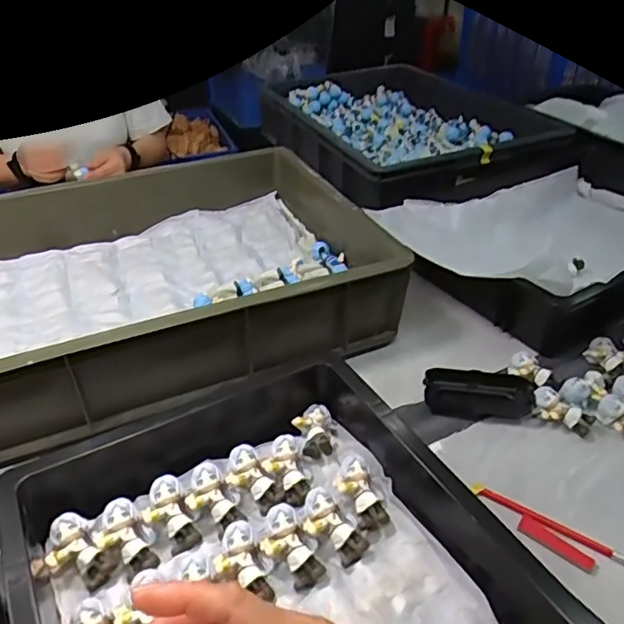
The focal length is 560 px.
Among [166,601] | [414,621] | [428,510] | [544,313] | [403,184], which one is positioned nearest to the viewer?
[166,601]

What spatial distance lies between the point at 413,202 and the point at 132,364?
0.435 m

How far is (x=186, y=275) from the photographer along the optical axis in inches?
29.62

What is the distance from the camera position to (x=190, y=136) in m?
2.030

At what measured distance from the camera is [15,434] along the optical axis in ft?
1.770

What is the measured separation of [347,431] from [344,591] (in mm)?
149

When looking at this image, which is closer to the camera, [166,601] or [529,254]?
[166,601]

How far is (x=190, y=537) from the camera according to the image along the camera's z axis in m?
0.445

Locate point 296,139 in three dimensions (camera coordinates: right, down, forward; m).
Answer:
(-0.029, -0.325, 1.058)

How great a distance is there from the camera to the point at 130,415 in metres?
0.584

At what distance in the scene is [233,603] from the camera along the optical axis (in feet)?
0.787

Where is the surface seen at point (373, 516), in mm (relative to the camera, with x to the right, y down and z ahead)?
(51, 168, 460)

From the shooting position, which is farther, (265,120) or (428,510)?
(265,120)

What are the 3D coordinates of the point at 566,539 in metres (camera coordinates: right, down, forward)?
(0.211, 0.189, 0.465)

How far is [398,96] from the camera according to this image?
1.200 metres

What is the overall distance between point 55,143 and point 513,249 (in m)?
0.874

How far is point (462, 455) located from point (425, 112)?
803 mm

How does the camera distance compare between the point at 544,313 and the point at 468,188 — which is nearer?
the point at 544,313

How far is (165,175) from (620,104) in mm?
928

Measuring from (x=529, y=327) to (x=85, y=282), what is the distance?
1.837 ft

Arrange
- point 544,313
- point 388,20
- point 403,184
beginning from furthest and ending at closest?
point 388,20 → point 403,184 → point 544,313

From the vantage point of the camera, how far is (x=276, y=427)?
548mm

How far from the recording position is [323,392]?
548mm
